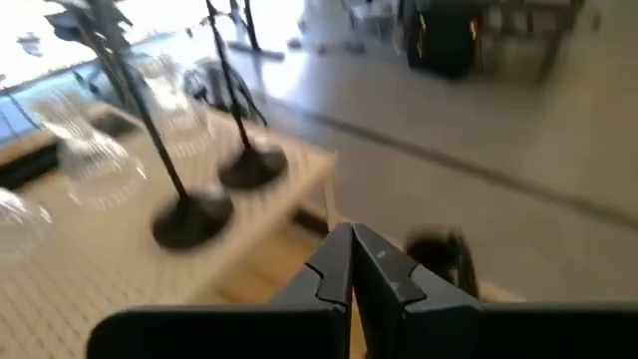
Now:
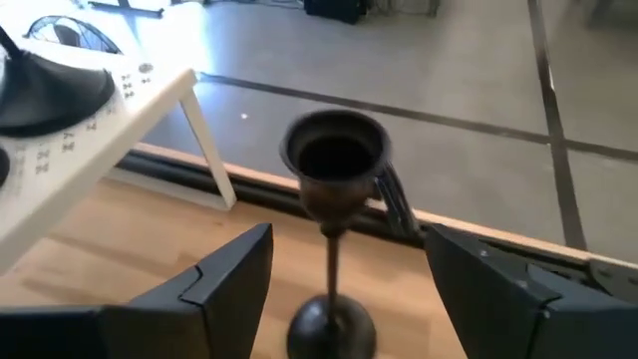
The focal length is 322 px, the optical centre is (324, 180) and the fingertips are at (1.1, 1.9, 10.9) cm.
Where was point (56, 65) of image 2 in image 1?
[263, 150]
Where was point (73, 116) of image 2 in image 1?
[266, 181]
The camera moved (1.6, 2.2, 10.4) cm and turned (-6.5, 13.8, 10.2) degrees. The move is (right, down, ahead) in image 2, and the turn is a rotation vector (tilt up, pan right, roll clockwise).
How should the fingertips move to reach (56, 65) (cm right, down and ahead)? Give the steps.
Match in image 1: (263, 150)
Lens distortion: small
With the camera's turn undone = (263, 150) rotated by (6.5, -13.8, -10.2) degrees = (167, 128)
Parallax in x = 167 - 56 = 111 px
Pixels from centre = 167 - 324 = -157 px
Depth = (focal length × move right - pixels from centre × move ahead) / parallax = (322 × 1.6 - (-157) × 10.4) / 111 = (515.2 - (-1632.8)) / 111 = 2148 / 111 = 19.4 cm
Right of the camera ≈ -16.5 cm
Down from the camera ≈ -7.0 cm
Offset = (right, down, depth) - fingertips = (-16.5, -7.0, 19.4) - (1.1, 1.9, 10.9) = (-17.6, -8.9, 8.5) cm
Between the fingers? no
